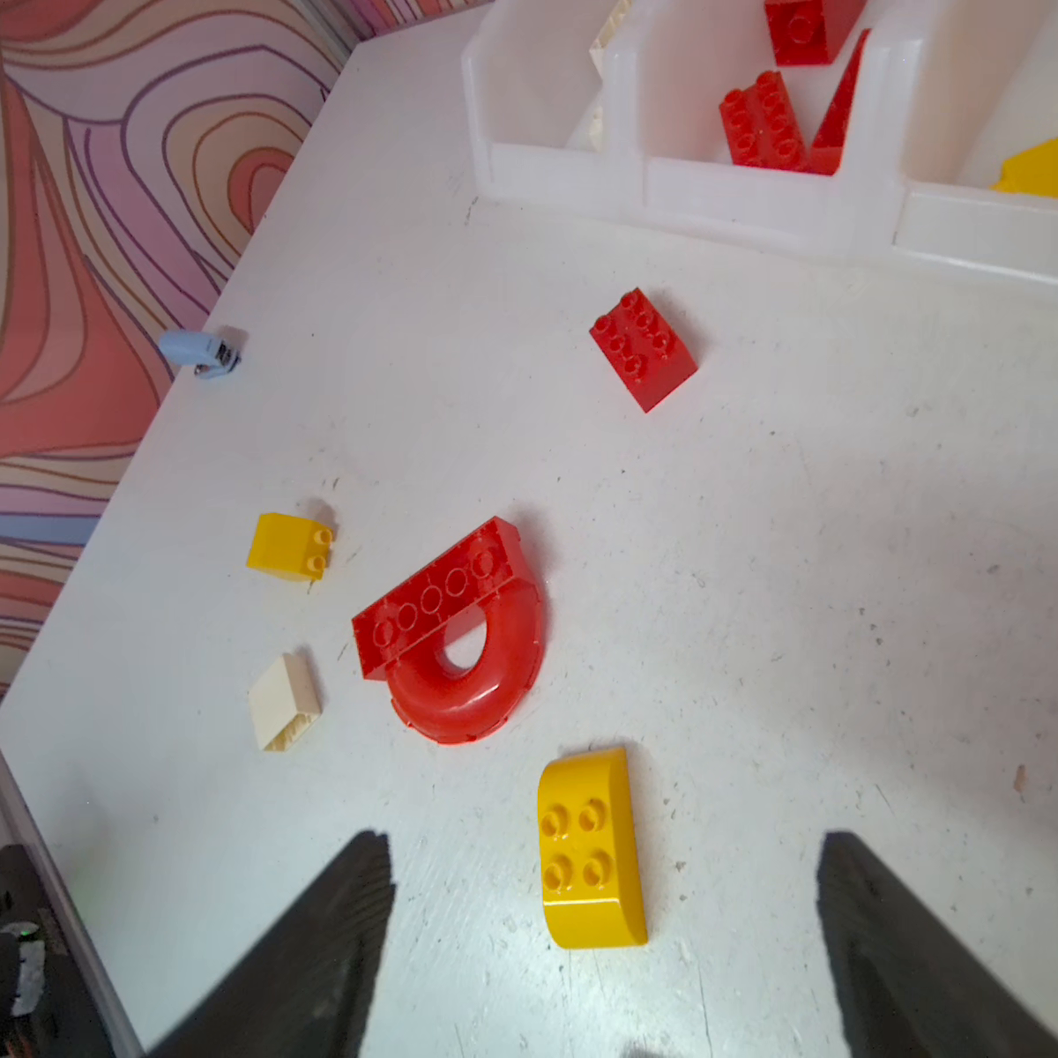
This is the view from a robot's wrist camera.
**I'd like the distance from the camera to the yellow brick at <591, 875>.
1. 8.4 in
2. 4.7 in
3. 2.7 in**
1. 8.4 in

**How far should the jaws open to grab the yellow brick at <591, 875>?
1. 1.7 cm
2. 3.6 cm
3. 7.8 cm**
2. 3.6 cm

